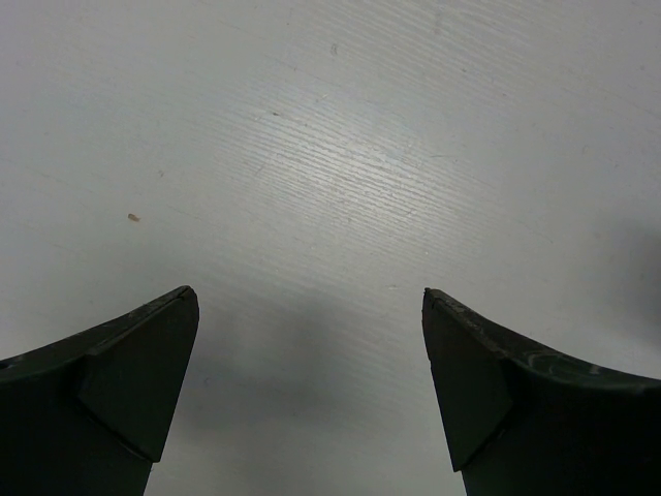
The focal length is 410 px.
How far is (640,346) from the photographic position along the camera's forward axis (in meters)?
0.259

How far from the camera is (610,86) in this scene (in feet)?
0.822

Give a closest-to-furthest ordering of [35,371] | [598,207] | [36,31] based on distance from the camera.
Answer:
[35,371]
[36,31]
[598,207]

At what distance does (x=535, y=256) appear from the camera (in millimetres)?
252

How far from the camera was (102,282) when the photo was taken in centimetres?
23.3

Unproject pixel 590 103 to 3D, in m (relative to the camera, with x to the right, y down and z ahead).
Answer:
(0.167, -0.092, 0.250)

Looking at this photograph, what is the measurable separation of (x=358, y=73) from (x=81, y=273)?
199mm

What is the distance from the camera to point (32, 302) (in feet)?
0.756

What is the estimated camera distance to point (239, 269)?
23.8 centimetres

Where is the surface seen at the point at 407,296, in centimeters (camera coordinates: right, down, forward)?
(5.1, 2.7, 24.7)

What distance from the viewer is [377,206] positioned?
9.57 inches

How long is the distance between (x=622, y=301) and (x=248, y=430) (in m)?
0.249

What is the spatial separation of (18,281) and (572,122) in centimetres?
34.5

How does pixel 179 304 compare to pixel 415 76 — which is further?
pixel 415 76

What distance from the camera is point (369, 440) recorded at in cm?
24.9

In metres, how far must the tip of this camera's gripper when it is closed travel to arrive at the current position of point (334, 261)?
0.094

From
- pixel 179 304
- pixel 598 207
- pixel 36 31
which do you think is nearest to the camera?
pixel 179 304

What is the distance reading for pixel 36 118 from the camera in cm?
22.7

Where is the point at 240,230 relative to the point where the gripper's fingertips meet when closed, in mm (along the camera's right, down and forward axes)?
(-43, -29, 88)

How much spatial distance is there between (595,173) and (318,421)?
23.1cm

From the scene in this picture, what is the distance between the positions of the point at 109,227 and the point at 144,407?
0.515 feet

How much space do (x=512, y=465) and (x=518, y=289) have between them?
194 mm

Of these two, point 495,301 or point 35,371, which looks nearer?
point 35,371

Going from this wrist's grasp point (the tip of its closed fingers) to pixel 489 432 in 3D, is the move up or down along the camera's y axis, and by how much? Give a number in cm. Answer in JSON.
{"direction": "down", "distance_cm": 2.3}

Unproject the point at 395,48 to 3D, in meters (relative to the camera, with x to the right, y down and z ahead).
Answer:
(0.043, -0.121, 0.240)

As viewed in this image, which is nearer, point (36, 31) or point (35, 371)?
point (35, 371)

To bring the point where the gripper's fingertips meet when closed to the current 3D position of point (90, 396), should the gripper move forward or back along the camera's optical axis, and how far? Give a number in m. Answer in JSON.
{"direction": "back", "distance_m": 0.068}
